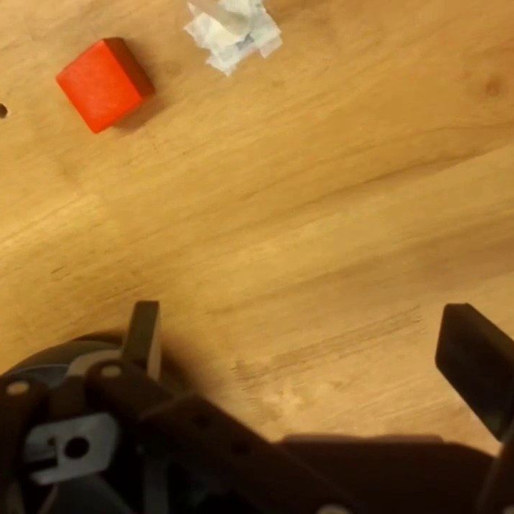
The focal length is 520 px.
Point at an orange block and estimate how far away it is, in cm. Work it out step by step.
Pixel: (103, 81)
Edge pixels: (74, 105), (136, 61)
Span in pixels = √((136 - 74)² + (105 - 61)²) = 76 px
Actual span ≈ 4.2 cm
Depth = focal length × actual span / span in pixels = 520 × 4.2 / 76 = 28.7 cm
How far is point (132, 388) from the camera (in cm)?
10.9
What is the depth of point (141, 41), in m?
0.30
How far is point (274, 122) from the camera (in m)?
0.30
